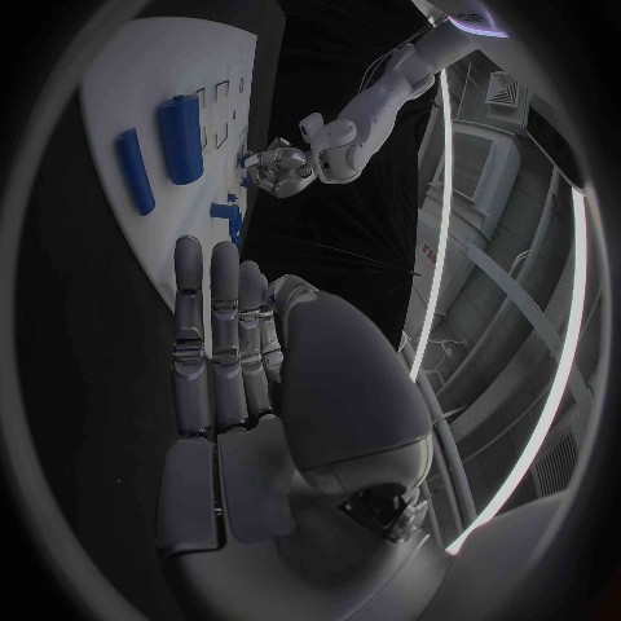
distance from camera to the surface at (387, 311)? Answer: That's 137.4 cm.
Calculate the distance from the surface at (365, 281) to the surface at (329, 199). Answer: It's about 54.9 cm.
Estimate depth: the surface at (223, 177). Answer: Roughly 26.5 cm from the viewpoint.
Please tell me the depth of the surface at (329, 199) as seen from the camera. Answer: I'd estimate 100.6 cm.
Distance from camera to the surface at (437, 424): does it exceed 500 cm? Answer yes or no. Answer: No
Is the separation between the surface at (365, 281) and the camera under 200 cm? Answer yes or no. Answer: Yes
